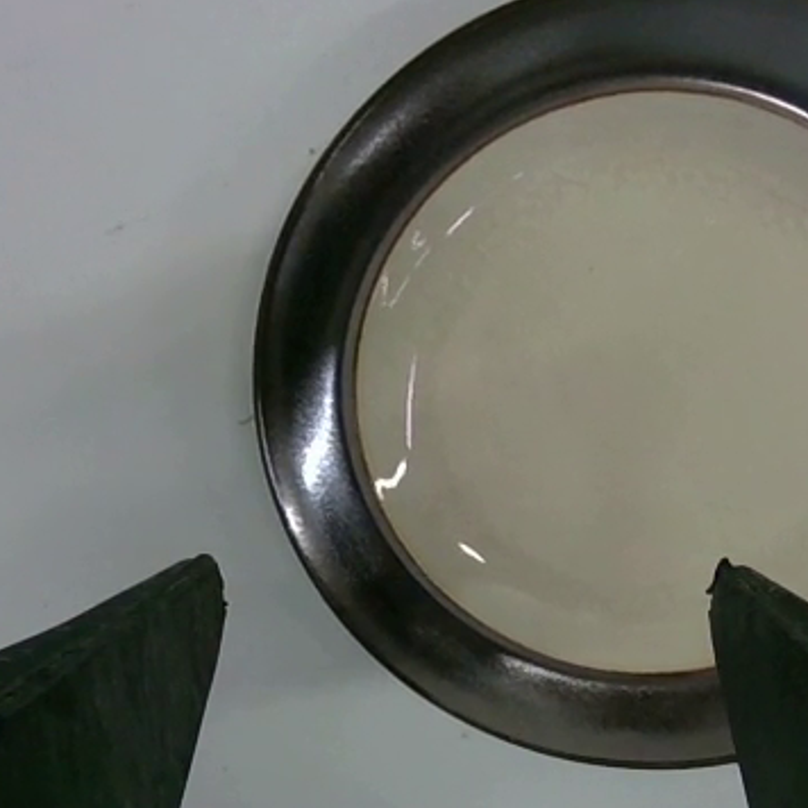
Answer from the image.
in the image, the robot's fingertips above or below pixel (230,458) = below
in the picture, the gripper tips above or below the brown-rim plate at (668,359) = below
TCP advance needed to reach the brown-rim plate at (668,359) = 11.6 centimeters
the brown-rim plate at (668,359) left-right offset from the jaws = 5.7 centimeters to the right
